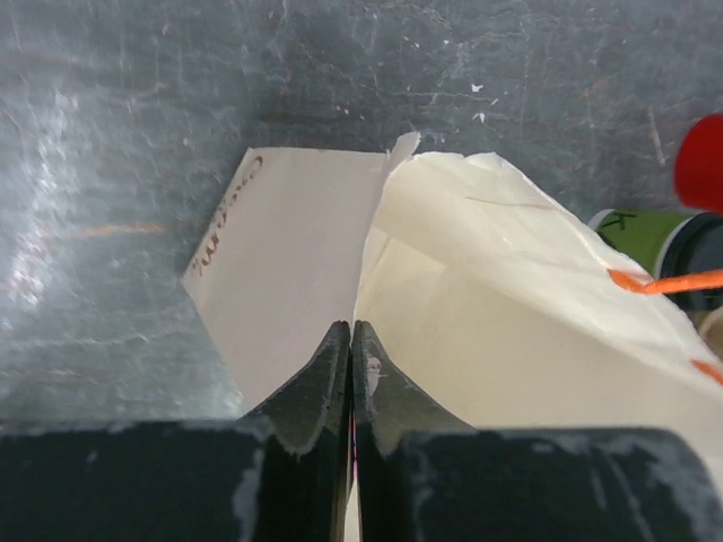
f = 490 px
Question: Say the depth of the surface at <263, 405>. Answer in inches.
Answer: 3.4 in, roughly.

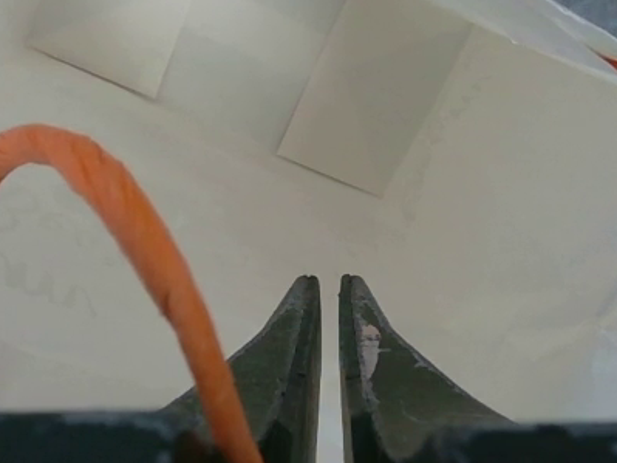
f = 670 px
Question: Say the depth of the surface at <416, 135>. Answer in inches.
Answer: 14.7 in, roughly.

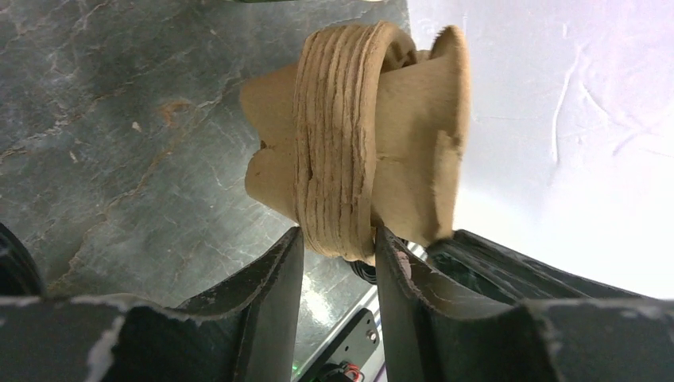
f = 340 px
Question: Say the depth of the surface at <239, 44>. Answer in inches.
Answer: 8.8 in, roughly.

